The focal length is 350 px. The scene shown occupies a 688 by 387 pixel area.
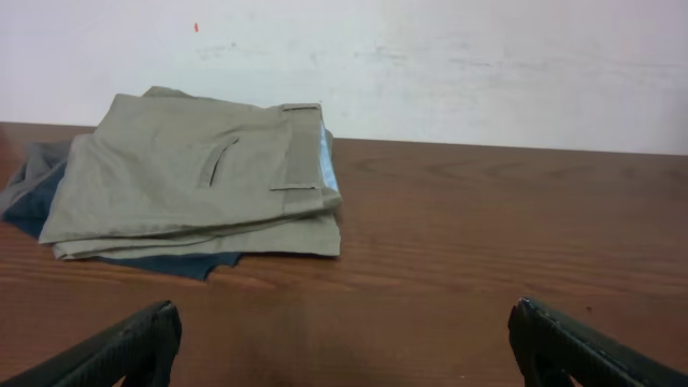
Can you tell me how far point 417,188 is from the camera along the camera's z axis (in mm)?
485

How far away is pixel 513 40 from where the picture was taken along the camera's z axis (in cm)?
53.9

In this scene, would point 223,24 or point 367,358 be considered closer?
point 367,358

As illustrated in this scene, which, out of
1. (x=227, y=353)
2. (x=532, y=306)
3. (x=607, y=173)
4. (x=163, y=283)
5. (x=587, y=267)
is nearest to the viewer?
(x=532, y=306)

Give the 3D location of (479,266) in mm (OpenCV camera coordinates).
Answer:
(138, 74, 360)

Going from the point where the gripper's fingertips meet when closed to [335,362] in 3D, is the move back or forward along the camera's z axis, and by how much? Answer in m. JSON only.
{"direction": "forward", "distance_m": 0.164}

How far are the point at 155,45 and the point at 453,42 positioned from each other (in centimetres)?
46.1

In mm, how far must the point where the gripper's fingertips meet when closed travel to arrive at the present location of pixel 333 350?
192

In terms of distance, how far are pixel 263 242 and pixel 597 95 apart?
0.603 metres

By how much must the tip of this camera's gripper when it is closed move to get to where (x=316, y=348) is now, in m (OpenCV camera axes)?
(-0.022, 0.085, 0.172)

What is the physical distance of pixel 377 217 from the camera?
1.379 feet

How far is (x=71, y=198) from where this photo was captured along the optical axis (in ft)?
1.060

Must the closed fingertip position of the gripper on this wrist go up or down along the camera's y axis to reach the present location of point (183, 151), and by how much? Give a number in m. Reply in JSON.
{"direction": "up", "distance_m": 0.082}

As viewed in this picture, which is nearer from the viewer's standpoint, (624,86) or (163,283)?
(163,283)

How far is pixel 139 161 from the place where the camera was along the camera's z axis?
0.361 m

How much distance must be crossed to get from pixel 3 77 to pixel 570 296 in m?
0.844

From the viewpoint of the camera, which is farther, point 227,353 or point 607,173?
point 607,173

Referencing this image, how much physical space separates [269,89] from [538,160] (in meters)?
0.468

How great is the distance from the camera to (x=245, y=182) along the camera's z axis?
357 millimetres

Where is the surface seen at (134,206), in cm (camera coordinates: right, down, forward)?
(-19.8, 1.2, 32.4)

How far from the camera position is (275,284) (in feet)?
1.048

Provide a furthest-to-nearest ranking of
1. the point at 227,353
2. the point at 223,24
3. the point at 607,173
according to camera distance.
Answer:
the point at 607,173 → the point at 223,24 → the point at 227,353

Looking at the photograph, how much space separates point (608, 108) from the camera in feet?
1.968

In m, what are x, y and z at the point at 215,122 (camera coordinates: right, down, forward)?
(-0.172, -0.095, 0.456)

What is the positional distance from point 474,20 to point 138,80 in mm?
538

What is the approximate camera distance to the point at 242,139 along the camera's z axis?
0.436 meters

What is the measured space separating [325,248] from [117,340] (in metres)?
0.273
